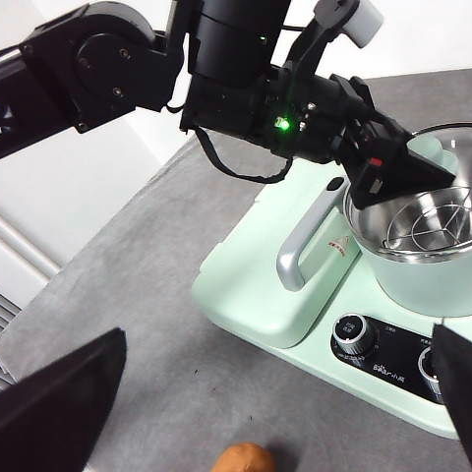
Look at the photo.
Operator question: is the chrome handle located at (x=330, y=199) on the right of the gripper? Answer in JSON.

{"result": true}

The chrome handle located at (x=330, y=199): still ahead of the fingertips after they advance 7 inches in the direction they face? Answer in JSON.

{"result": true}

